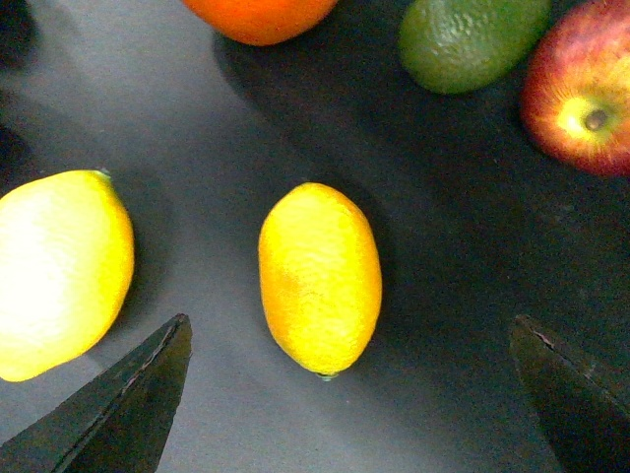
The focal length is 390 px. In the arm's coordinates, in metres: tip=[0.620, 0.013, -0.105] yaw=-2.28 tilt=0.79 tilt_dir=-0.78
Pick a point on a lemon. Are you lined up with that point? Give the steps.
Lemon: pixel (321, 279)
Spot straight below the gripper: (325, 335)
Gap right in the picture ≈ -0.003 m
Gap up in the picture ≈ 0.021 m
Picture right, in the arm's axes = (cos(yaw), sin(yaw)) = (cos(-2.28), sin(-2.28)) = (-0.651, -0.759)
Picture up, in the arm's axes = (-sin(yaw), cos(yaw)) = (0.759, -0.651)
Move = gap right * picture right + gap up * picture up = -0.003 * (-0.651, -0.759) + 0.021 * (0.759, -0.651) = (0.018, -0.011) m
Goal = tip + move = (0.620, 0.013) + (0.018, -0.011) = (0.638, 0.002) m
Distance to move = sqrt(0.018^2 + (-0.011)^2) = 0.021 m
Lined up (within 0.02 m)? 0.021 >= 0.02, so no
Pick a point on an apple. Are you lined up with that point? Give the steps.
Apple: pixel (581, 88)
Spot straight below the gripper: (325, 335)
Gap right in the picture ≈ 0.102 m
Gap up in the picture ≈ 0.099 m
Picture right, in the arm's axes = (cos(yaw), sin(yaw)) = (cos(-2.28), sin(-2.28)) = (-0.651, -0.759)
Picture up, in the arm's axes = (-sin(yaw), cos(yaw)) = (0.759, -0.651)
Move = gap right * picture right + gap up * picture up = 0.102 * (-0.651, -0.759) + 0.099 * (0.759, -0.651) = (0.009, -0.142) m
Goal = tip + move = (0.620, 0.013) + (0.009, -0.142) = (0.629, -0.129) m
Distance to move = sqrt(0.009^2 + (-0.142)^2) = 0.142 m
Lined up (within 0.02 m)? 0.142 >= 0.02, so no
